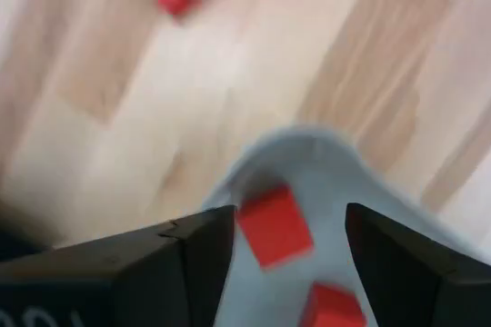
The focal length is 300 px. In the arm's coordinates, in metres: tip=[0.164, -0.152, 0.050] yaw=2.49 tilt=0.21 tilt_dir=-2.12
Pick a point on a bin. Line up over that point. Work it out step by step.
Bin: pixel (319, 195)
Spot straight below the gripper: (284, 188)
Gap right in the image ≈ 0.022 m
Gap up in the image ≈ -0.007 m
Image right, in the arm's axes = (cos(yaw), sin(yaw)) = (cos(2.49), sin(2.49)) = (-0.795, 0.606)
Image up, in the arm's axes = (-sin(yaw), cos(yaw)) = (-0.606, -0.795)
Move = gap right · image right + gap up · image up = 0.022 · (-0.795, 0.606) + (-0.007) · (-0.606, -0.795) = (-0.013, 0.019) m
Target = tip + move = (0.164, -0.152) + (-0.013, 0.019) = (0.151, -0.133) m
Distance to move = √((-0.013)² + 0.019²) = 0.023 m
Lined up to begin with (within 0.02 m)? 0.023 ≥ 0.02, so no
